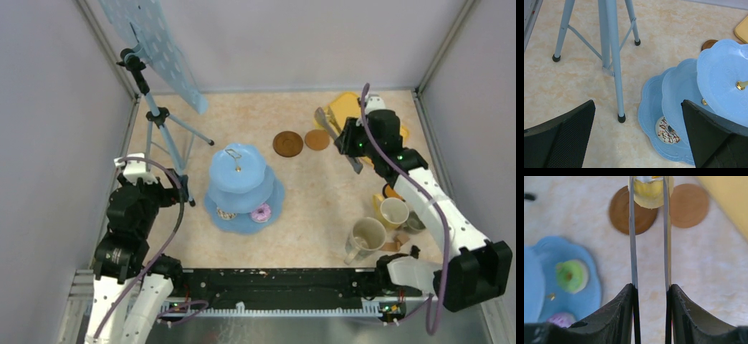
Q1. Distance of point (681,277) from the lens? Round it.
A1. 34 cm

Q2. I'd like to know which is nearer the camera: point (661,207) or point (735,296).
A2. point (735,296)

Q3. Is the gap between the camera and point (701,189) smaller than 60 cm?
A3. yep

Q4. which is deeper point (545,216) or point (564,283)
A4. point (545,216)

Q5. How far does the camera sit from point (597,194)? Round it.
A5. 44 cm

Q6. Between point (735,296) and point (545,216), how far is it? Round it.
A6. 47 cm

